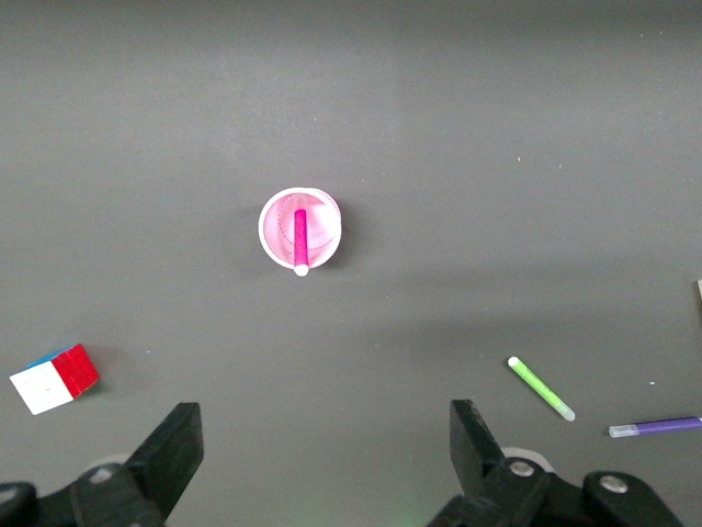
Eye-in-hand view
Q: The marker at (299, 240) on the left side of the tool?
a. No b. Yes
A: b.
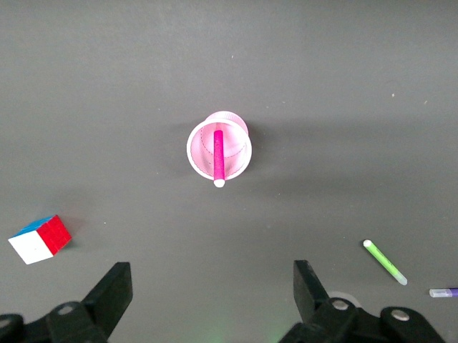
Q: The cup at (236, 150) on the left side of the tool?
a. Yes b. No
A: b.
